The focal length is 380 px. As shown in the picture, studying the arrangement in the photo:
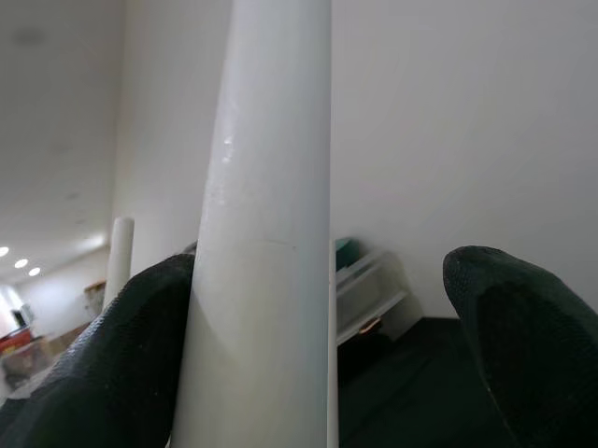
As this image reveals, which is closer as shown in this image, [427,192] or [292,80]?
[292,80]

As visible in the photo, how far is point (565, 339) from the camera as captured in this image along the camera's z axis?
0.202ft

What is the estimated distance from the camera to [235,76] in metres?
0.09

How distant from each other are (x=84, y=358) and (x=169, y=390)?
1.8cm

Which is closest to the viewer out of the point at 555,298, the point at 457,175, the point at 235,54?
the point at 555,298

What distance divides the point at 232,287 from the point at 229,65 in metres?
0.06

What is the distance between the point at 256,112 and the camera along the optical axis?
0.274 ft

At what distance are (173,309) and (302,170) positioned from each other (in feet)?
0.13

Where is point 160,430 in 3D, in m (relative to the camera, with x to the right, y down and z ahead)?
(-0.026, 0.037, 0.067)

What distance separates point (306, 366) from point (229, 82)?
66 mm

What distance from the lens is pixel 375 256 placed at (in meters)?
1.01

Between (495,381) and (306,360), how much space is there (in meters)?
0.04

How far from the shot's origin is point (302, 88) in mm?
87

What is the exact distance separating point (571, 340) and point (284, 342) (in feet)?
0.16

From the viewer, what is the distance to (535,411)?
2.66 inches

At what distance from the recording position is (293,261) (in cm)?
7.7

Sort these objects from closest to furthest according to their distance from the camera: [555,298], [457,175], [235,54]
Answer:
1. [555,298]
2. [235,54]
3. [457,175]

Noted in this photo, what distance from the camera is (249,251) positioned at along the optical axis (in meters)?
0.07

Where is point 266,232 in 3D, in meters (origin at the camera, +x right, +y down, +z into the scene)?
(-0.008, 0.002, 0.076)

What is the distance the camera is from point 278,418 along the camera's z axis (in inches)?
2.61

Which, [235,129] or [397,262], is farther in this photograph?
[397,262]

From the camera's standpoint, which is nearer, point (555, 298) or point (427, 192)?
point (555, 298)

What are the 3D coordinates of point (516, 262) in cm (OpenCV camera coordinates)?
(4.3, 0.8, 7.8)
